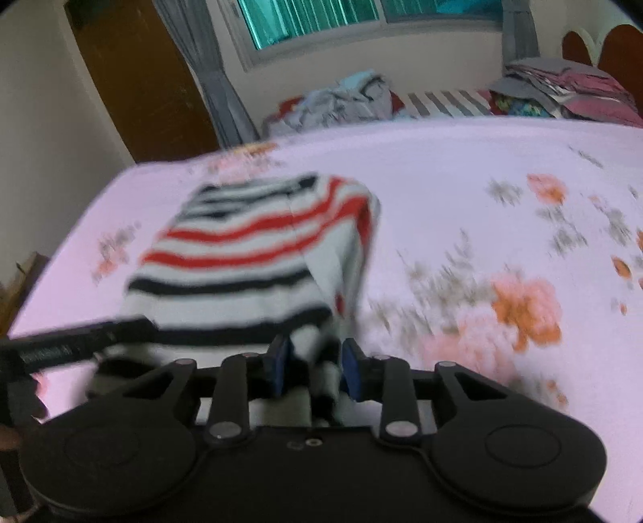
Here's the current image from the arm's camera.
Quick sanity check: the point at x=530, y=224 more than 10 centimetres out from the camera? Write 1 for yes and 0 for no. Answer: 1
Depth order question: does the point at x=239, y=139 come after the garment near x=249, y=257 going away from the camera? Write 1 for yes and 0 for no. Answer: 1
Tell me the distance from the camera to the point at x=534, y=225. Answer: approximately 23.3 centimetres
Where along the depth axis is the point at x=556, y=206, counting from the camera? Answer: approximately 23.7 centimetres
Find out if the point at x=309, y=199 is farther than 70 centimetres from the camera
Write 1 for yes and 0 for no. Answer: 0
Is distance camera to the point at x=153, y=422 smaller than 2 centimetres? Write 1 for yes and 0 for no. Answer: 0
